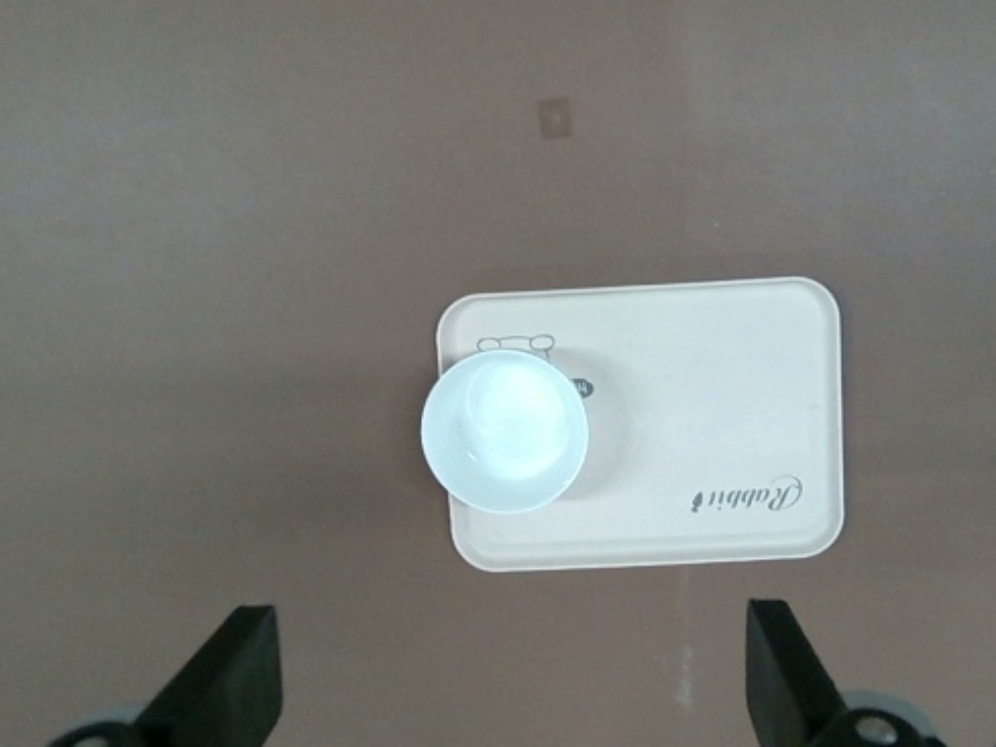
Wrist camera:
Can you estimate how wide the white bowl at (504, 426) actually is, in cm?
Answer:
Close to 11.8 centimeters.
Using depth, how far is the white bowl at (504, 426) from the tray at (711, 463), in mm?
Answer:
I'd say 164 millimeters.
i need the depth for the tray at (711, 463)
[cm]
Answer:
Maybe 61.5 centimeters.
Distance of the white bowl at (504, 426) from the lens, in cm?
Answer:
About 60.2 centimeters from the camera.
